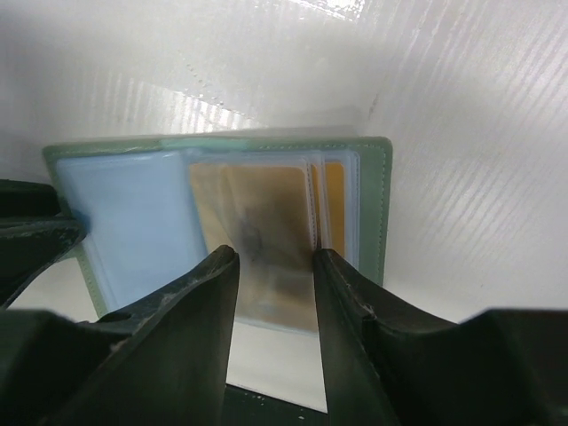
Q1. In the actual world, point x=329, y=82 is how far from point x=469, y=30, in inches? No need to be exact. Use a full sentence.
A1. Point x=329, y=82 and point x=469, y=30 are 2 inches apart.

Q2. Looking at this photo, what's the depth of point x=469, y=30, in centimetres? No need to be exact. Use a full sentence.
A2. Point x=469, y=30 sits 13 centimetres from the camera.

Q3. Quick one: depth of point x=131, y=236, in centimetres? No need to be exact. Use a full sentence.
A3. The distance from the camera to point x=131, y=236 is 18 centimetres.

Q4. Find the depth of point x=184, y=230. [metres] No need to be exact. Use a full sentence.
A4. Point x=184, y=230 lies at roughly 0.17 metres from the camera.

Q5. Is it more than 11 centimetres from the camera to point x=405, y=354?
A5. no

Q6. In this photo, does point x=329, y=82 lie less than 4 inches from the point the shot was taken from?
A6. no

